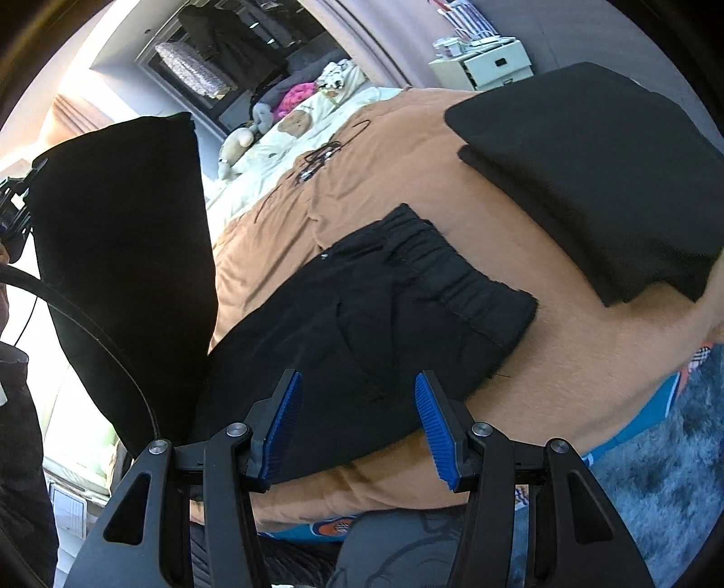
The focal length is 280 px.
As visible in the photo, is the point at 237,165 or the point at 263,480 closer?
the point at 263,480

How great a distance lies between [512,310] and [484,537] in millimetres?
182

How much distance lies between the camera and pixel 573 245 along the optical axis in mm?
185

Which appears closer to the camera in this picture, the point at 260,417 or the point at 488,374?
the point at 260,417

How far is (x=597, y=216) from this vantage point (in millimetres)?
148

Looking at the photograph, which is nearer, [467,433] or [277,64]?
[467,433]

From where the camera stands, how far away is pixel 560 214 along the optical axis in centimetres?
18.5

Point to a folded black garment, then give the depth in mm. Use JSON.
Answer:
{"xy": [588, 172], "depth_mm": 159}

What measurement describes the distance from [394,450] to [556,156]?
11.46 inches

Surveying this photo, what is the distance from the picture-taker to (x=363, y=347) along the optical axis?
9.55 inches

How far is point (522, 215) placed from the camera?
25.1 centimetres

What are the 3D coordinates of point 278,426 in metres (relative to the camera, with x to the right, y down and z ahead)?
(-0.025, 0.036, 0.082)

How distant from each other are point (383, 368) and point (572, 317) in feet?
0.515

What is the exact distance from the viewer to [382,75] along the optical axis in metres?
1.083

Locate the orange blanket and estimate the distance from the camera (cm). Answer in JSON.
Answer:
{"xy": [543, 353], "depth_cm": 18.2}

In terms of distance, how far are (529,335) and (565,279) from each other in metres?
0.059

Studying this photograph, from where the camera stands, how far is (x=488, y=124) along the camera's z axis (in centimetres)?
25.7

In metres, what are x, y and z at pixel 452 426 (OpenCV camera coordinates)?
(0.028, 0.036, 0.080)

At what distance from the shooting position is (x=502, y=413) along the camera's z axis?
0.180m

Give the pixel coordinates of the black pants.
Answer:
[407, 308]
